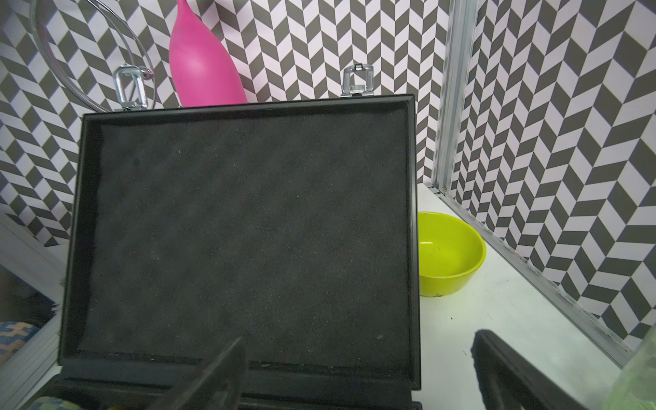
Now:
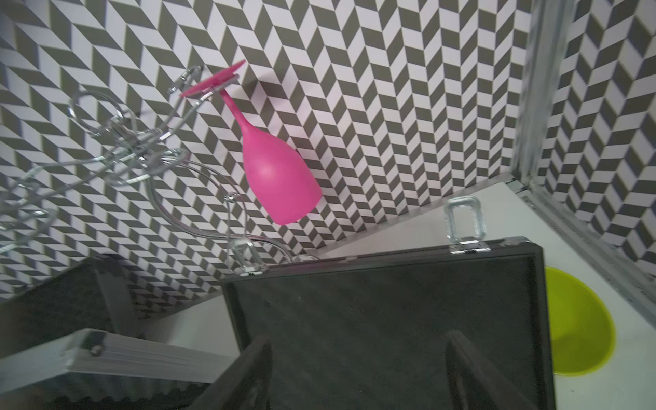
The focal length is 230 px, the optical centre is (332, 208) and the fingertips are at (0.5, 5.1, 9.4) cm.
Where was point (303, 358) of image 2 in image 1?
[161, 231]
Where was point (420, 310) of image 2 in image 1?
[306, 162]
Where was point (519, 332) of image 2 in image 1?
[393, 187]
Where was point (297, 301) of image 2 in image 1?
[175, 156]
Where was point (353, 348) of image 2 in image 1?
[225, 214]
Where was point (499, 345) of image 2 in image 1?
[375, 201]
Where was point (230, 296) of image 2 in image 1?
[89, 141]
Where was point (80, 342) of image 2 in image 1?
out of view
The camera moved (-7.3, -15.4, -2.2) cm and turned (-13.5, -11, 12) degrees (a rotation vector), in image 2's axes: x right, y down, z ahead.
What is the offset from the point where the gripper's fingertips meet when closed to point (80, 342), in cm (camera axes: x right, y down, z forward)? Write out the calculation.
In image 1: out of view, so can't triangulate
Depth ≈ 20.1 cm
Right of the camera ≈ -22.1 cm
Down from the camera ≈ 10.9 cm
Offset = (right, down, depth) - fingertips = (-22.1, 10.9, 20.1) - (0.5, 5.1, 9.4) = (-22.6, 5.8, 10.7) cm
Would the fingertips close on that exact spot? no
